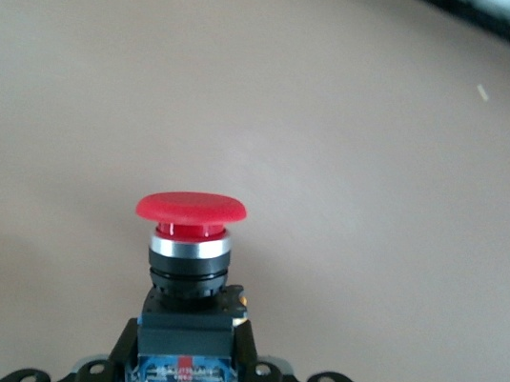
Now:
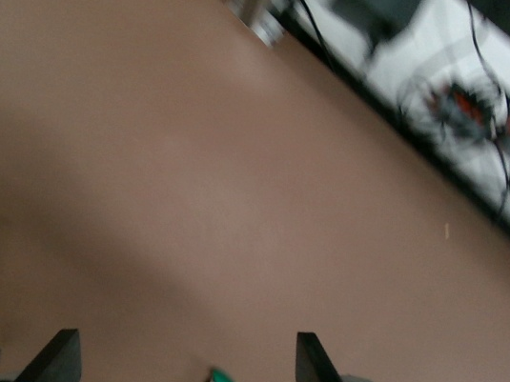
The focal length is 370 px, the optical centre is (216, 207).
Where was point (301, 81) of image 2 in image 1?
out of view
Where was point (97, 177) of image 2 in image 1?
[24, 127]
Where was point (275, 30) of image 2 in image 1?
out of view
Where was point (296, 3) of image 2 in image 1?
out of view
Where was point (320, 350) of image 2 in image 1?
on the gripper
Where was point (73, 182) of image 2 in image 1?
[2, 139]
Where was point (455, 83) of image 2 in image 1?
out of view
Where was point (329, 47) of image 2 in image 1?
out of view
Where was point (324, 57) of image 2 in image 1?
out of view
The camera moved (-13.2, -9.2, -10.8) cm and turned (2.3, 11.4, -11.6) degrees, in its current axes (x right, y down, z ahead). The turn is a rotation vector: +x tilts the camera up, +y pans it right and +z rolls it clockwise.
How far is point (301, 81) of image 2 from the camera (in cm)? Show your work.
Match in image 1: out of view, so can't triangulate
Depth ≈ 54.6 cm
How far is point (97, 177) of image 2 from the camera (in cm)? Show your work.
Match in image 1: (24, 127)
Lens distortion: small
With the camera's turn undone = (24, 127) rotated by (-2.3, -11.4, 11.6) degrees = (-56, 84)
Disparity in x = -56 - 97 = -153 px
Pixels from centre = -56 - 216 = -272 px
Depth = (focal length × move right - pixels from centre × move ahead) / disparity = (370 × (-13.2) - (-272) × (-10.8)) / (-153) = (-4884 - 2937.6) / (-153) = -7821.6 / (-153) = 51.1 cm
